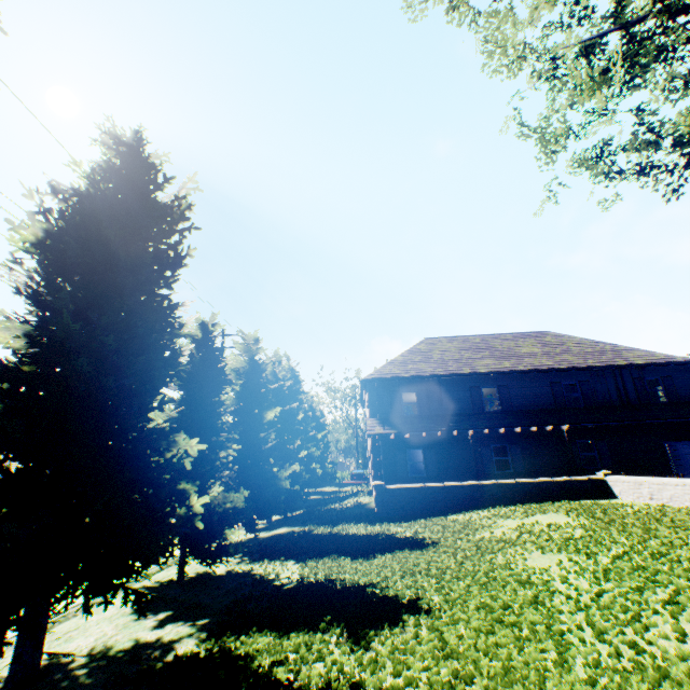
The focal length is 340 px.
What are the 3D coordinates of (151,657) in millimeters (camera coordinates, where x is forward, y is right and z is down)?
(6461, -3624, 5845)

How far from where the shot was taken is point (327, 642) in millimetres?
5375

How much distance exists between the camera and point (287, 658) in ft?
16.4

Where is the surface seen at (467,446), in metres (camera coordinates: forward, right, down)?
(20.59, 7.30, 6.08)

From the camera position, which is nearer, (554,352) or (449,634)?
(449,634)

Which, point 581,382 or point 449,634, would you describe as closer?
point 449,634

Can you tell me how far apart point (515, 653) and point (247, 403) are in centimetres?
1513

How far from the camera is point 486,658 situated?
4.13 meters

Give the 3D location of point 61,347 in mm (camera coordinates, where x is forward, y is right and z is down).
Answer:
(6844, -5614, 53)

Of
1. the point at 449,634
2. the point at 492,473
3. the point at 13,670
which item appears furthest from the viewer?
the point at 492,473

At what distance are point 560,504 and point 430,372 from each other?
10238mm

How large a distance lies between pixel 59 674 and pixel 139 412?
4617 millimetres

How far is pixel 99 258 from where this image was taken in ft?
25.5

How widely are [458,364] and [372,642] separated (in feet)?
63.7

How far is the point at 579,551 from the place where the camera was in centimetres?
743

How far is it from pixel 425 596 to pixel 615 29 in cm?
1825

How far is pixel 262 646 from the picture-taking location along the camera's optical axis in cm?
586

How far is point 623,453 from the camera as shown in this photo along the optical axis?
65.8 ft

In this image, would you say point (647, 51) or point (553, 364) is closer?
point (647, 51)

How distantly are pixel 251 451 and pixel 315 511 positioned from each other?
21.8 feet

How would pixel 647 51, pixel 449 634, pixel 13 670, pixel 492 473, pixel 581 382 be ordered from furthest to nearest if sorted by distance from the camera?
pixel 581 382 → pixel 492 473 → pixel 647 51 → pixel 13 670 → pixel 449 634

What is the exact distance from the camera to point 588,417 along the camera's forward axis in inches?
784

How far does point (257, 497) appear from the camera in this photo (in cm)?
1680
